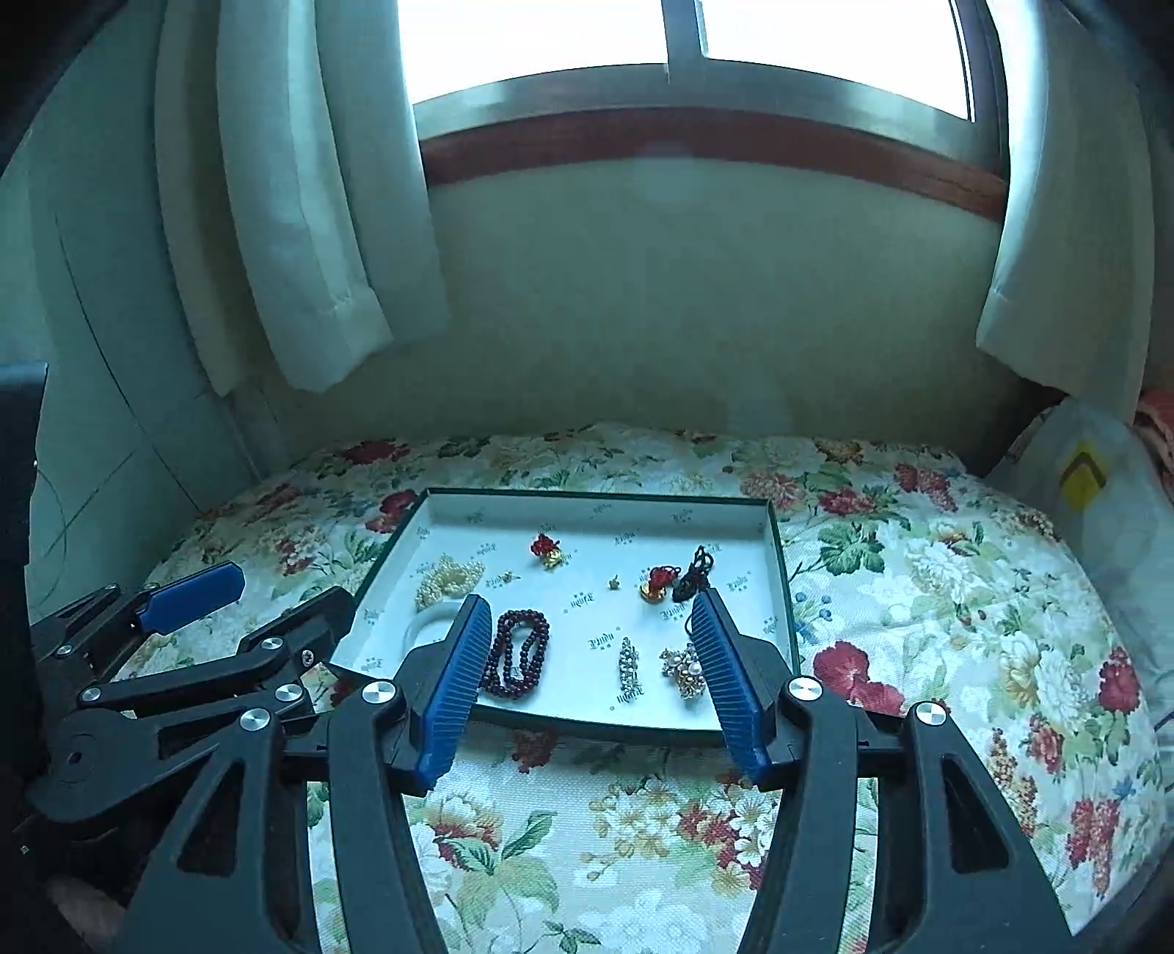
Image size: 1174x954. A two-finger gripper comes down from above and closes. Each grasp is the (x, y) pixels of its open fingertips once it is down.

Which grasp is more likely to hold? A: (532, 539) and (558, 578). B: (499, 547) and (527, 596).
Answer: A

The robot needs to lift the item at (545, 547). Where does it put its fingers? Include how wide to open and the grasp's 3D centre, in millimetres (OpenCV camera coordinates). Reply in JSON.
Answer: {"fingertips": [[539, 583], [547, 530]], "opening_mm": 64, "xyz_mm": [-42, 55, 385]}

